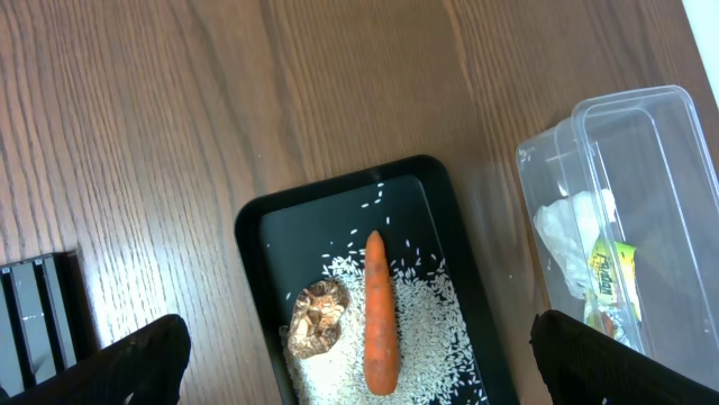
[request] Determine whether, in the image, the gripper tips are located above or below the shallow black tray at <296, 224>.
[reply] below
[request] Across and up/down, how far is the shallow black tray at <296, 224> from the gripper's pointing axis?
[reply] left: 5.8 cm, down: 8.7 cm
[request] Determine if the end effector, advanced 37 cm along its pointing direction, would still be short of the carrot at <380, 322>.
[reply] nope
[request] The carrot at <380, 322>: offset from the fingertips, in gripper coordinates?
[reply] right: 1.6 cm, down: 15.5 cm, forward: 16.3 cm
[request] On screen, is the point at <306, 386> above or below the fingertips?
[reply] below
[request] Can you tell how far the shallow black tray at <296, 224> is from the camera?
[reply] 32.4 cm
